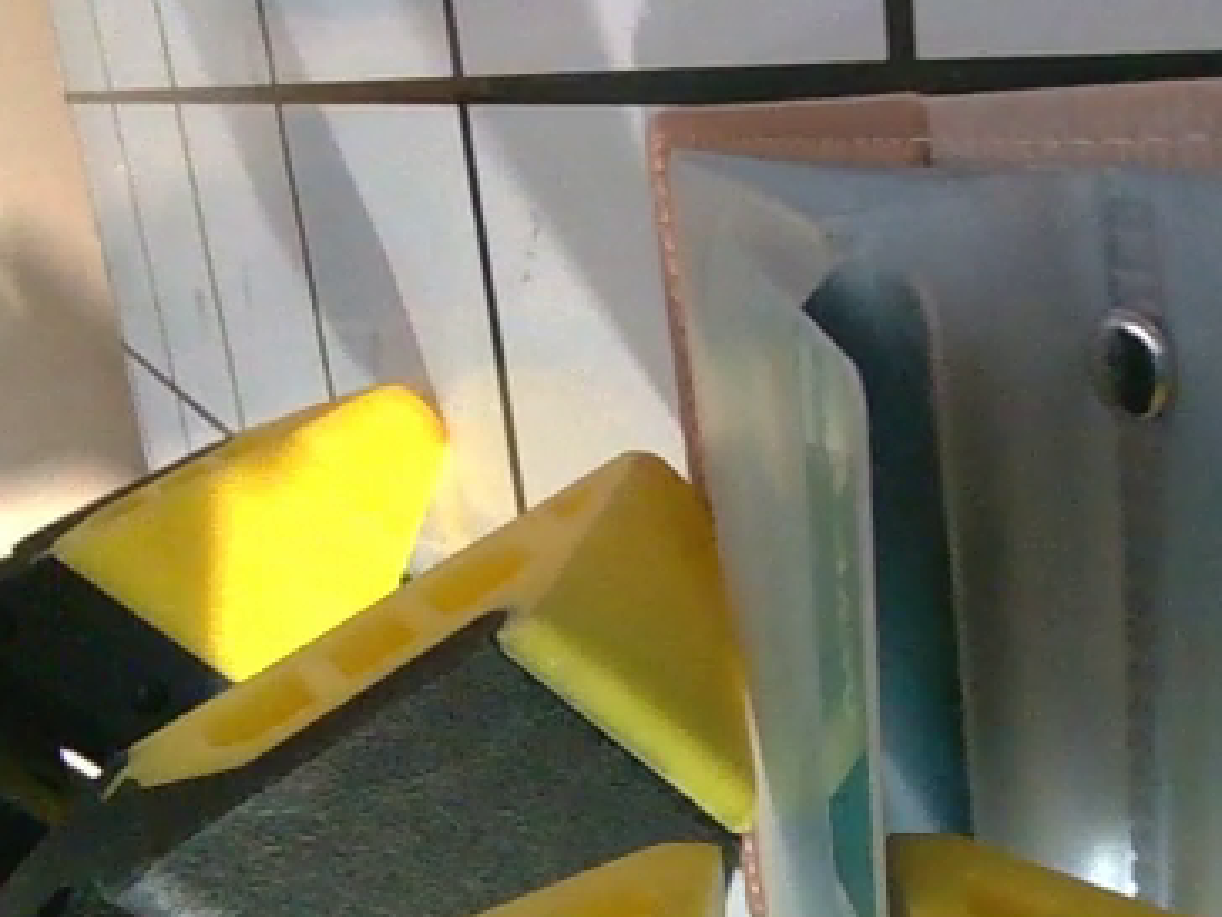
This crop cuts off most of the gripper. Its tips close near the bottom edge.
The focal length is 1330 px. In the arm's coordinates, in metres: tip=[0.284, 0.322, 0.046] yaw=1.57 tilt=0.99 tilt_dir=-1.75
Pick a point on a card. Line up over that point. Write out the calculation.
Card: at (901, 606)
Spot straight below the gripper: (1039, 796)
Error right in the picture: about -0.009 m
Error up in the picture: about 0.015 m
Picture right, in the arm's axes = (cos(yaw), sin(yaw)) = (cos(1.57), sin(1.57)) = (0.001, 1.000)
Picture up, in the arm's axes = (-sin(yaw), cos(yaw)) = (-1.000, 0.001)
Move = error right * picture right + error up * picture up = -0.009 * (0.001, 1.000) + 0.015 * (-1.000, 0.001) = (-0.015, -0.009) m
Goal = tip + move = (0.284, 0.322) + (-0.015, -0.009) = (0.269, 0.313) m
Length of the move = sqrt((-0.015)^2 + (-0.009)^2) = 0.017 m
Already lined up (within 0.02 m)? 0.017 < 0.02, so yes
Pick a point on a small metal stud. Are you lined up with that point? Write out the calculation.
Small metal stud: at (1136, 364)
Spot straight below the gripper: (1039, 796)
Error right in the picture: about 0.009 m
Error up in the picture: about 0.037 m
Picture right, in the arm's axes = (cos(yaw), sin(yaw)) = (cos(1.57), sin(1.57)) = (0.001, 1.000)
Picture up, in the arm's axes = (-sin(yaw), cos(yaw)) = (-1.000, 0.001)
Move = error right * picture right + error up * picture up = 0.009 * (0.001, 1.000) + 0.037 * (-1.000, 0.001) = (-0.037, 0.009) m
Goal = tip + move = (0.284, 0.322) + (-0.037, 0.009) = (0.247, 0.331) m
Length of the move = sqrt((-0.037)^2 + 0.009^2) = 0.038 m
Lined up (within 0.02 m)? 0.038 >= 0.02, so no
